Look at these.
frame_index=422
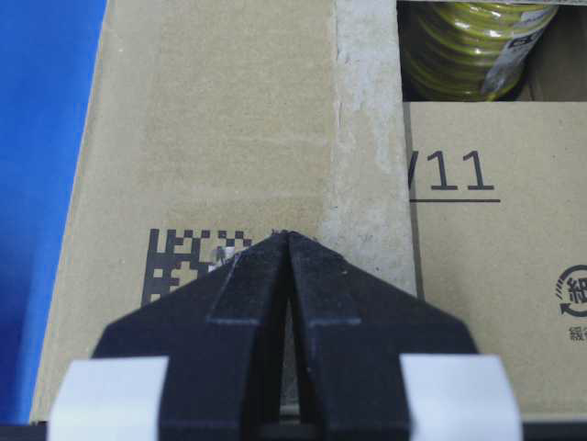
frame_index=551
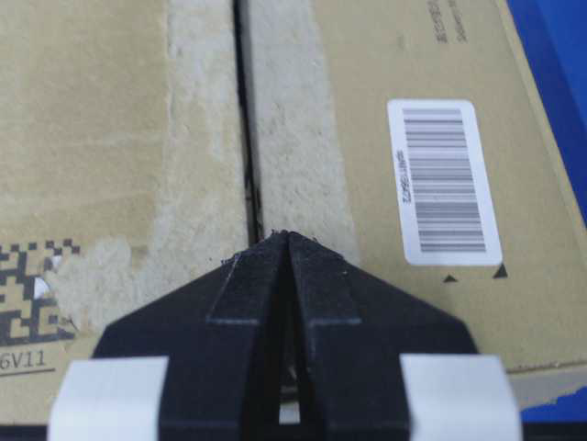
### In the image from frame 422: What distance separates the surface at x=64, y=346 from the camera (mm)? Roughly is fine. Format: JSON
{"estimate_mm": 150}

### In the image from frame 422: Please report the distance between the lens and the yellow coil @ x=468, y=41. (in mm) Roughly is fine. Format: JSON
{"estimate_mm": 215}

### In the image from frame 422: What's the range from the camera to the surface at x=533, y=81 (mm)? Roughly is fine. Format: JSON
{"estimate_mm": 234}

